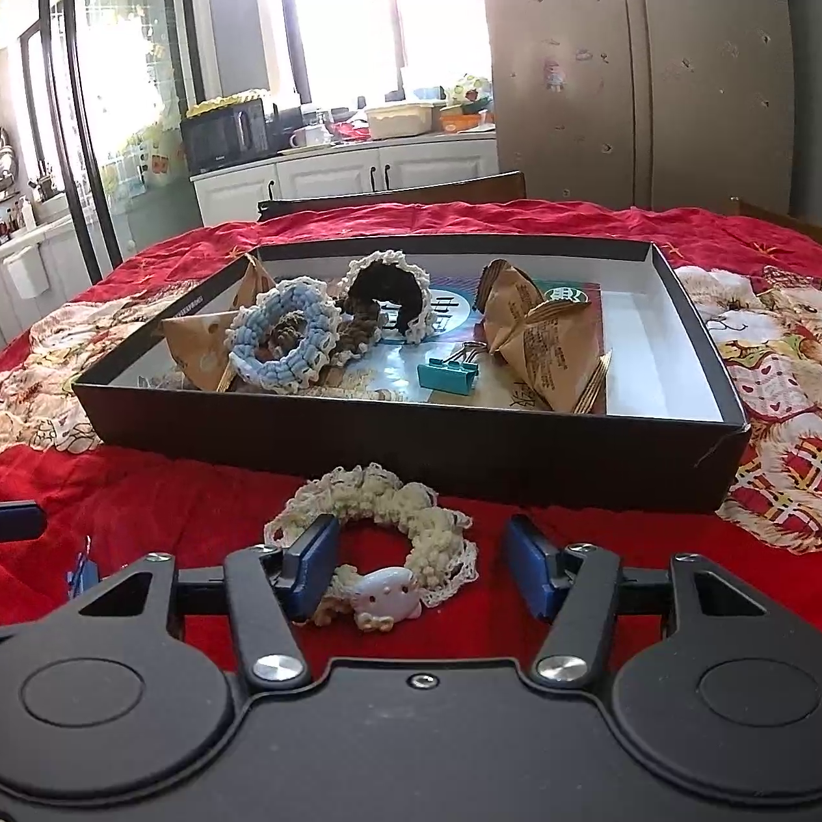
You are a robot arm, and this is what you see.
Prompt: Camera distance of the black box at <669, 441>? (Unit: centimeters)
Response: 14.4 centimeters

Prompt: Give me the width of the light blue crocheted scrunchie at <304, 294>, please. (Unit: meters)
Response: 0.063 meters

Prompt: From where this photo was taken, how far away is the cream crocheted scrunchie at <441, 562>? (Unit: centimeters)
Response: 14.6 centimeters

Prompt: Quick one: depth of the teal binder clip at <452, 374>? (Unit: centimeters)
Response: 22.6 centimeters

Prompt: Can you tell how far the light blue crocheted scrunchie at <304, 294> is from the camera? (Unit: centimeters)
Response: 25.1 centimeters

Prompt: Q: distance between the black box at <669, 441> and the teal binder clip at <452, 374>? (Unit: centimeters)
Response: 10.9 centimeters

